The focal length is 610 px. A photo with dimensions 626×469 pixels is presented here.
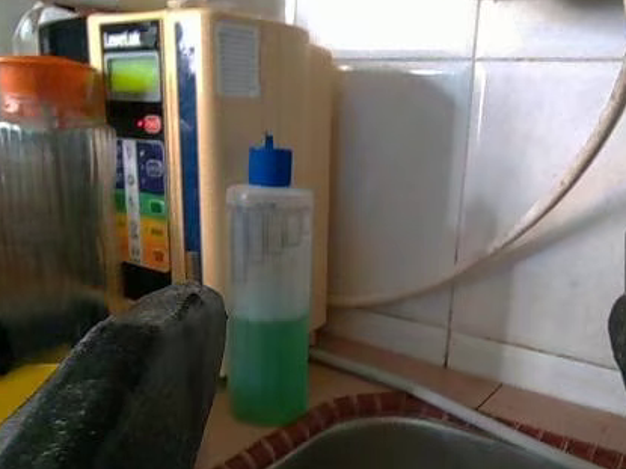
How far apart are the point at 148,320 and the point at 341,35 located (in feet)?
1.781

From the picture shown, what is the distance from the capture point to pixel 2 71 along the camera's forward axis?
453 mm

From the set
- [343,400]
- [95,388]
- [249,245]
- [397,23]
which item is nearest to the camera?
[95,388]

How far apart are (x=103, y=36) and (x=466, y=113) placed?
0.299m

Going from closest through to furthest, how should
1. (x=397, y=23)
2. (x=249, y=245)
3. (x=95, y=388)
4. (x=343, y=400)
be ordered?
(x=95, y=388) → (x=249, y=245) → (x=343, y=400) → (x=397, y=23)

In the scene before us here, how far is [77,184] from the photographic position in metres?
0.484

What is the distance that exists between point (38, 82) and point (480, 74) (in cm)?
34.0

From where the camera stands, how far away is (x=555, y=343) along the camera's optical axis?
48.9cm

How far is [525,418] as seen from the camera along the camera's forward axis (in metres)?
0.457

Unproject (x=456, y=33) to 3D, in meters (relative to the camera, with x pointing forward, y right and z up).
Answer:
(0.518, 0.123, 0.171)

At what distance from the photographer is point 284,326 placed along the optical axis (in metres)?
0.429

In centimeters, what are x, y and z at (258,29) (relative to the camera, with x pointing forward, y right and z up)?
(45.9, -3.9, 15.0)

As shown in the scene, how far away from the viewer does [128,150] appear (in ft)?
1.622

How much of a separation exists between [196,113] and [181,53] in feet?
0.142

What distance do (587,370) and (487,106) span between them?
23.7cm

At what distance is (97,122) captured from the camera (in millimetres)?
483

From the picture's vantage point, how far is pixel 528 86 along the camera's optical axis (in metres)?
0.484

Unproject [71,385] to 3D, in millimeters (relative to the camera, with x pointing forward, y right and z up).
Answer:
(67, -26, -16)

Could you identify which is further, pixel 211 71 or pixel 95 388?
pixel 211 71

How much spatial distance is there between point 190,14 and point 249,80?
58 mm

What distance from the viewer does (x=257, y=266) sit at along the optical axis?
1.375 ft

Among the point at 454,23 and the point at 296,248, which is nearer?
the point at 296,248

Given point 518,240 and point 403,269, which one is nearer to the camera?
point 518,240
